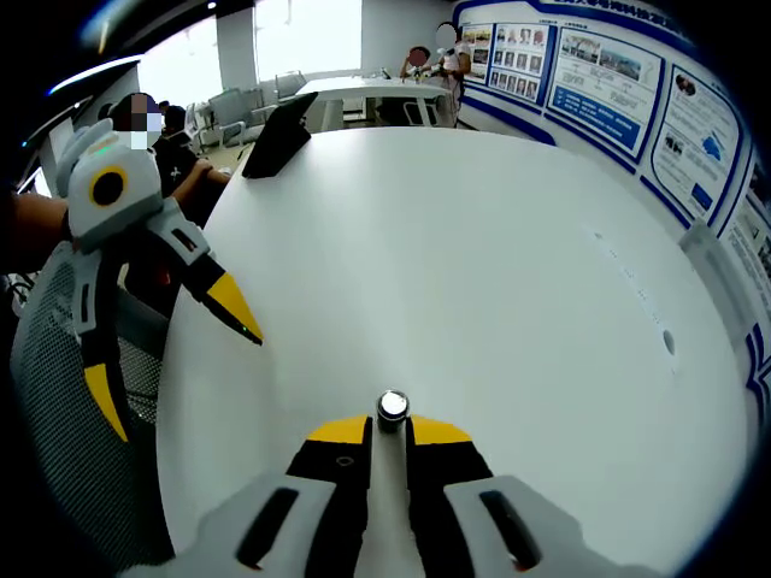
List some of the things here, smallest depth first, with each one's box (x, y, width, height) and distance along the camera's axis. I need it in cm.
white desk: [158, 128, 589, 449]; 22.4 cm
white desk: [298, 77, 151, 54]; 135.1 cm
gray office chair: [210, 89, 66, 58]; 144.6 cm

